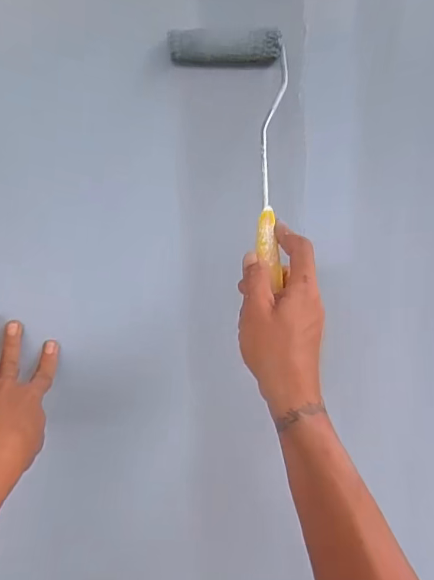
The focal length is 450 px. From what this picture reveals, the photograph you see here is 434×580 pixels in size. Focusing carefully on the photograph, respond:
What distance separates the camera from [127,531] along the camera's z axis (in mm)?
847

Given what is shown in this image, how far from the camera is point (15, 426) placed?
0.34 metres

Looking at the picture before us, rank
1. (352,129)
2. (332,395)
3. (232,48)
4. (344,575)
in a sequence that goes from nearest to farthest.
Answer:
(344,575) < (232,48) < (352,129) < (332,395)

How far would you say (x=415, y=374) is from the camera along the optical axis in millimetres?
575

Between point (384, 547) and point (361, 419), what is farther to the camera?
point (361, 419)

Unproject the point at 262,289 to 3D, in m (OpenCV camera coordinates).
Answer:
(0.035, 0.000, 0.349)

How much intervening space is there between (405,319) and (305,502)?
0.32 m

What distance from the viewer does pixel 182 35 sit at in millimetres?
416

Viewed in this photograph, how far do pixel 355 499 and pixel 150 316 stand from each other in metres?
0.51

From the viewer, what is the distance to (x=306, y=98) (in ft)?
1.52

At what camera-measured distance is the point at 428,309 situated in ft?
1.82

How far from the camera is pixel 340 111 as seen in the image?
1.547 ft

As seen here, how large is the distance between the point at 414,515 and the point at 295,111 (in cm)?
55.1

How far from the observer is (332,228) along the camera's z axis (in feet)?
1.70

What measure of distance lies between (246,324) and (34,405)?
20.0 centimetres

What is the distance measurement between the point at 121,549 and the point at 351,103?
855 mm

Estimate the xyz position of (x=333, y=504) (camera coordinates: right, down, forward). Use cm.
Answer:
(7.6, 14.1, 29.3)

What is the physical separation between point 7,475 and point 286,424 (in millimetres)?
197

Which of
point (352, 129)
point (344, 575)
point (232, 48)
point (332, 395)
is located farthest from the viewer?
point (332, 395)

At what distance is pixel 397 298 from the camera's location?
0.55m

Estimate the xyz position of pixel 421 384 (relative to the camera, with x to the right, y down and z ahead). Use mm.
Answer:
(265, 122, 579)

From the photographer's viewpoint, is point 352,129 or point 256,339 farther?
point 352,129
